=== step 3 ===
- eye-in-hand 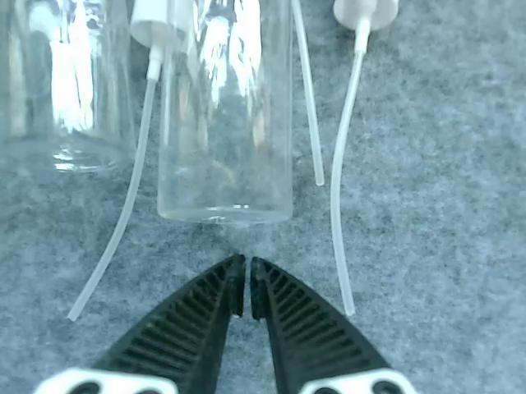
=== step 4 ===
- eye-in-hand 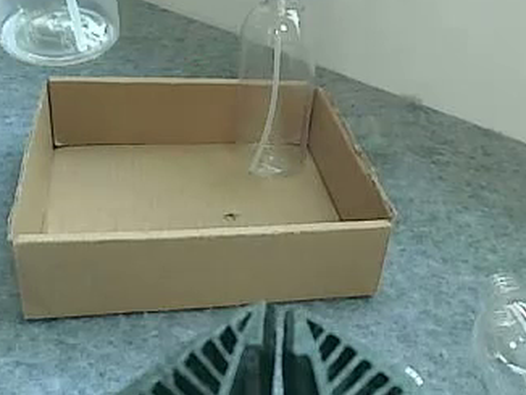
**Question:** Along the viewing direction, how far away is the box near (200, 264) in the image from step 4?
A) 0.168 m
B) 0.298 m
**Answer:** B)

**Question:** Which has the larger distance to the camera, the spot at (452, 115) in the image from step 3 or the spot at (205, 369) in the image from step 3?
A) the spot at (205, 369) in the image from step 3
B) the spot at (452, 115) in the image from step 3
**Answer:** B)

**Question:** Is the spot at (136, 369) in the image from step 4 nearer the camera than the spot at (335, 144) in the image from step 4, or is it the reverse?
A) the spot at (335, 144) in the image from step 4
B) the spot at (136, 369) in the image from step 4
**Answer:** B)

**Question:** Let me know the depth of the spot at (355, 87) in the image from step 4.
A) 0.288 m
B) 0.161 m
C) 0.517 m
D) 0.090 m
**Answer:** C)

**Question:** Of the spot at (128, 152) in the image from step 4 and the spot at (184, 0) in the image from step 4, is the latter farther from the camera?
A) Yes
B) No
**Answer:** A)

